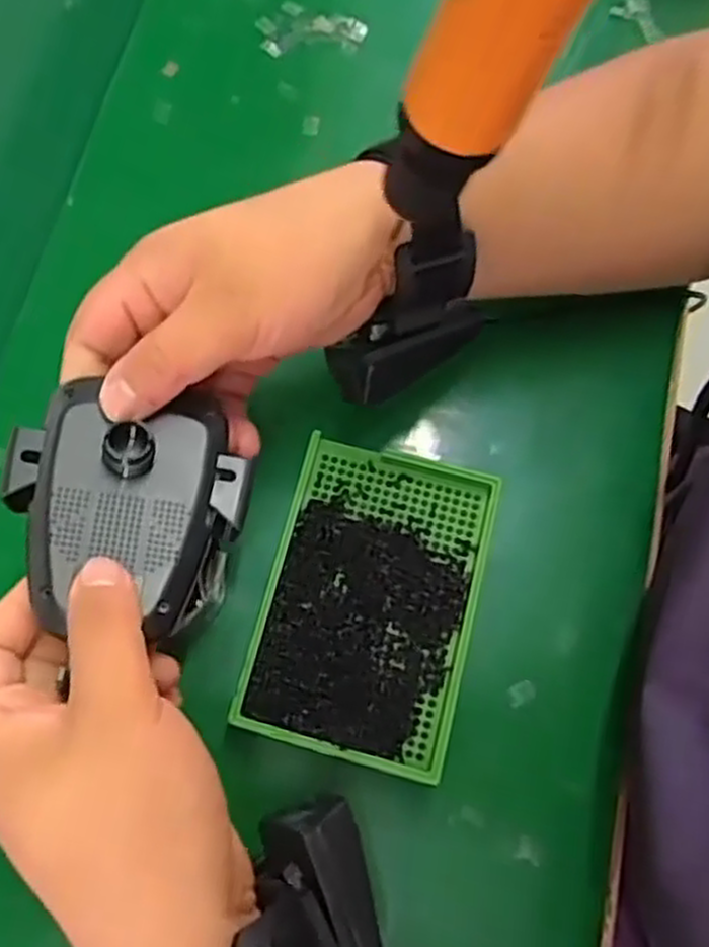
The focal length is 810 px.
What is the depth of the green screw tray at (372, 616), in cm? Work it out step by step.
Opposite edges: (421, 457), (334, 758)
True span ≈ 14.3 cm
Span in the image = √((421 − 334)² + (758 − 457)²) = 313 px
Distance = focal length × true span / span in the image = 810 × 14.3 / 313 = 37.0 cm
